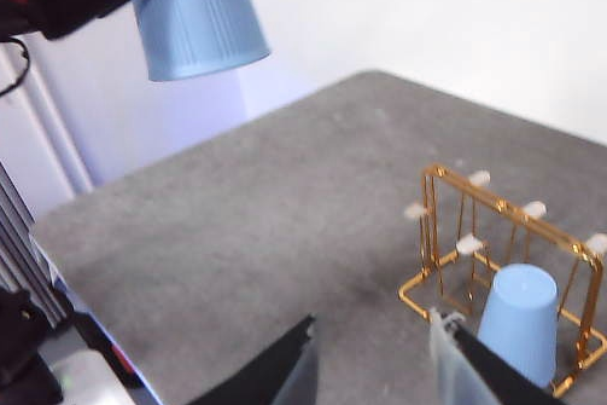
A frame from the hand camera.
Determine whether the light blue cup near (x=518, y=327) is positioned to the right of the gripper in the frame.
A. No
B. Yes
B
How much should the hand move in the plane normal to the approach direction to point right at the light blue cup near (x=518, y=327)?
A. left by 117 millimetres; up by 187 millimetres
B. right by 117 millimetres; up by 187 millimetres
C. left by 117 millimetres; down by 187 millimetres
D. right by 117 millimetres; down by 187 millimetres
D
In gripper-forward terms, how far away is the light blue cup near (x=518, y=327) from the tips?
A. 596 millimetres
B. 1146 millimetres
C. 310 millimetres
C
